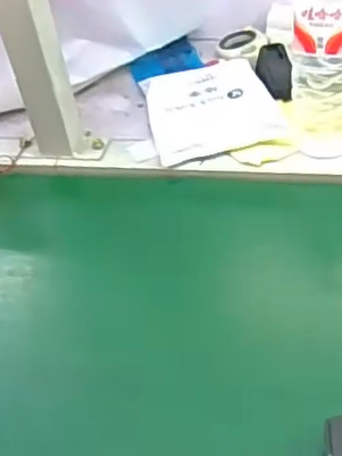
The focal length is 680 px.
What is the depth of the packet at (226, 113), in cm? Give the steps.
Endpoints: (151, 135), (278, 104)
Actual size ≈ 14.1 cm
Apparent size = sqrt((278 - 151)^2 + (135 - 104)^2) = 131 px
Distance from the camera = focal length * actual size / apparent size = 680 * 14.1 / 131 = 73.2 cm
